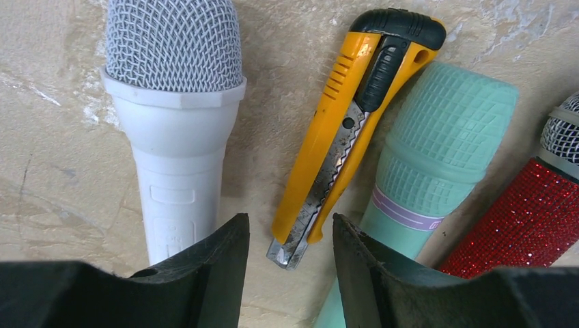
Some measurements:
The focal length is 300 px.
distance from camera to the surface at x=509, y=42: 14.0 centimeters
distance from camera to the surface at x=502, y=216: 16.1 centimeters
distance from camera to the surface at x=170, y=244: 13.1 centimeters
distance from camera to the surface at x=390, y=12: 11.9 centimeters
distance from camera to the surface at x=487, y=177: 17.6 centimeters
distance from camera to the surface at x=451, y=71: 11.4 centimeters
